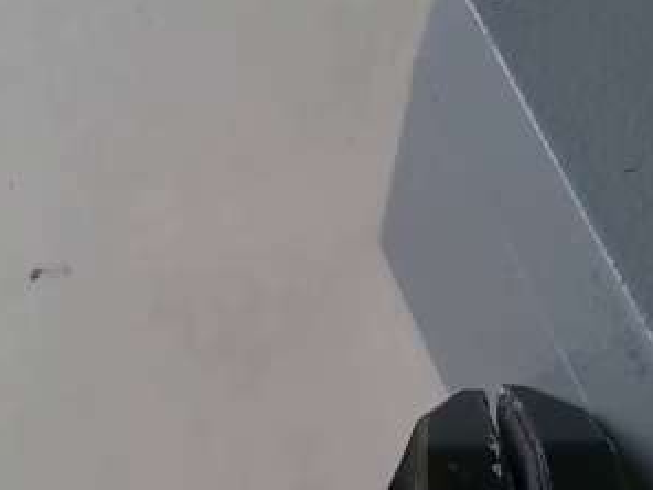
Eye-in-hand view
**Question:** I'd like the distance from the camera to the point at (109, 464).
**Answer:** 0.12 m

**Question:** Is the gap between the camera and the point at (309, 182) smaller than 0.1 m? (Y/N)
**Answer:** N

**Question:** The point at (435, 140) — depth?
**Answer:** 0.10 m

